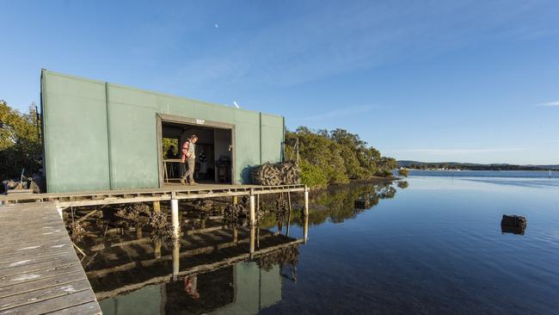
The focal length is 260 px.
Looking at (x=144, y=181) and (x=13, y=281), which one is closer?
(x=13, y=281)

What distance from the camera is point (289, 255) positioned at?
10.3 meters

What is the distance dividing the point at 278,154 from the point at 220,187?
4970 mm

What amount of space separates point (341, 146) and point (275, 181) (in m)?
42.7

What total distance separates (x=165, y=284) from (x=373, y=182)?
175ft

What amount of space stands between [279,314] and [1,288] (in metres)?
5.28

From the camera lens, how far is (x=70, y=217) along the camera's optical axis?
491 inches

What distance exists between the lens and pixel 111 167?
33.4ft

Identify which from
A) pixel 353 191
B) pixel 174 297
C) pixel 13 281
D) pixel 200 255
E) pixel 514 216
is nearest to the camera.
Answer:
pixel 13 281

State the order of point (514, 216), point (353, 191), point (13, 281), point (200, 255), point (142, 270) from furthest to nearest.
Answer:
point (353, 191) → point (514, 216) → point (200, 255) → point (142, 270) → point (13, 281)

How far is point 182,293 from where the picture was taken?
6910 mm

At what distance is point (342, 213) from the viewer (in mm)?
19625

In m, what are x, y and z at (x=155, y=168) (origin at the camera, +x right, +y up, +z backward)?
(-5.41, -0.47, -11.25)

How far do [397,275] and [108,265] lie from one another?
30.9 ft

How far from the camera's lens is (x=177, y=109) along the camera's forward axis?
11.9 m

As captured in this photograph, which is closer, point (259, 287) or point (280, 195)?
point (259, 287)

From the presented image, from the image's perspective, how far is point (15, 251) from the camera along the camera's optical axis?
3.49 metres

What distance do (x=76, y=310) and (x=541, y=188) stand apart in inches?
2471

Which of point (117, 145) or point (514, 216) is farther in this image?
point (514, 216)

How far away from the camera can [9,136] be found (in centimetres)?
2203

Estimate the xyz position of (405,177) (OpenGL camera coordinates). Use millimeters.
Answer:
(38461, -6170, -78938)

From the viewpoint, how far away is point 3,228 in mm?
4680

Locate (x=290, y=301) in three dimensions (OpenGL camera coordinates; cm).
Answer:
(28, -381, -683)
